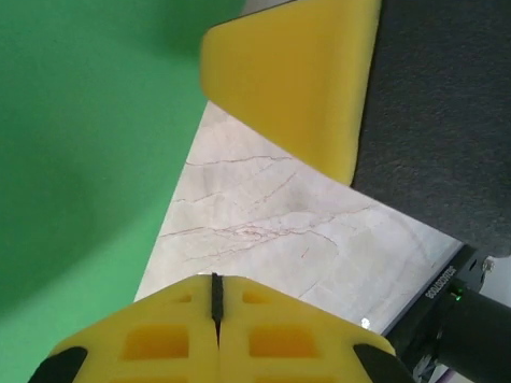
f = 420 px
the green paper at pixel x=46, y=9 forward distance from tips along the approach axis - 28 mm
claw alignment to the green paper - 38 mm to the left, then 58 mm up
